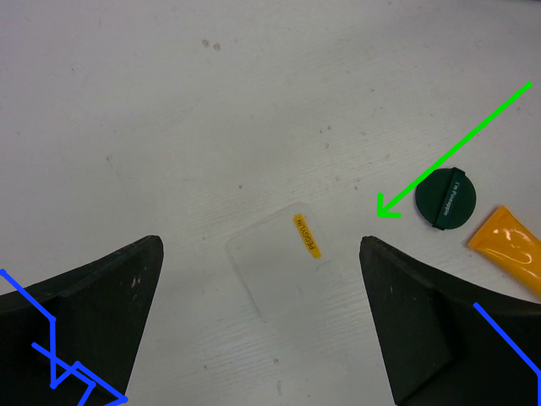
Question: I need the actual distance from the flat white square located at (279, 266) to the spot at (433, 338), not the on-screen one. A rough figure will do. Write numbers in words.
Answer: Eight inches

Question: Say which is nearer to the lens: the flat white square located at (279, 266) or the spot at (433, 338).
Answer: The spot at (433, 338)

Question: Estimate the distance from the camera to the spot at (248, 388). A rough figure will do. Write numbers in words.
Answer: Eleven inches

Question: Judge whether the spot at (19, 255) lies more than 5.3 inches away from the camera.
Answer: Yes

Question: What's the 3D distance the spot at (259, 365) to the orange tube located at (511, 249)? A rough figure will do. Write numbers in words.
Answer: Nine inches

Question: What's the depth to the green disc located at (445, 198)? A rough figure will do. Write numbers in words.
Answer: Eleven inches

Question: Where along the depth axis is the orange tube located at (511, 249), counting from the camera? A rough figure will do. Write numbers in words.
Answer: Eleven inches

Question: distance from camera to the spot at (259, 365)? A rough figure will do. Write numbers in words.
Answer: Eleven inches

